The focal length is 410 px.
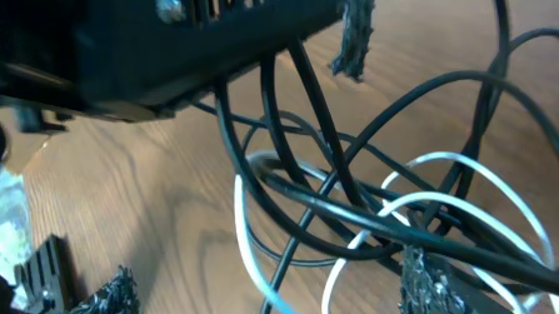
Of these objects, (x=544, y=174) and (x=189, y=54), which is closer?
(x=189, y=54)

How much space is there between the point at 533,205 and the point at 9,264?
3.443 feet

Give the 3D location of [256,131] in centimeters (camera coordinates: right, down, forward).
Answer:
(-2.7, -2.9, 46.4)

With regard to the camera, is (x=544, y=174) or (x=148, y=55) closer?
(x=148, y=55)

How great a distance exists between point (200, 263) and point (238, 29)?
341 mm

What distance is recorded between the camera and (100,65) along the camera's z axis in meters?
0.092

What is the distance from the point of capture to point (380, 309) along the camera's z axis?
0.947ft

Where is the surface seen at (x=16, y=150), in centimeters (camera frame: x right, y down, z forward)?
(-56.6, -1.4, 83.5)

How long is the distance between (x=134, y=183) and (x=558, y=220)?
48.3 centimetres

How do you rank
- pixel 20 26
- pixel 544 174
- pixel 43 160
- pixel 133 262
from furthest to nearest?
1. pixel 43 160
2. pixel 133 262
3. pixel 544 174
4. pixel 20 26

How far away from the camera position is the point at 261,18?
0.105m

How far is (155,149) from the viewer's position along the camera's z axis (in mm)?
581

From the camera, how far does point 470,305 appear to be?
0.071 m

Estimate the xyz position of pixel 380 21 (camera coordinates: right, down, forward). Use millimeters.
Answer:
(114, -154, 467)

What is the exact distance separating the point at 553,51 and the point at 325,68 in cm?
21.7

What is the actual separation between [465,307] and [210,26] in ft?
0.268

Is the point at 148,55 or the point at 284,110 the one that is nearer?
the point at 148,55

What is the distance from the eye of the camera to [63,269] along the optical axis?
1.674ft

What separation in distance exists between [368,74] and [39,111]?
368 millimetres

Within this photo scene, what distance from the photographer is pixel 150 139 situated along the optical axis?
60.5cm

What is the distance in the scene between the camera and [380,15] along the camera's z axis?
473 mm

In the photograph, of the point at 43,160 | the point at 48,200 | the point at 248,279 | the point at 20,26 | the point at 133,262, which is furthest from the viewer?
the point at 43,160

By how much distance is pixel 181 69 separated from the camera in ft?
0.322
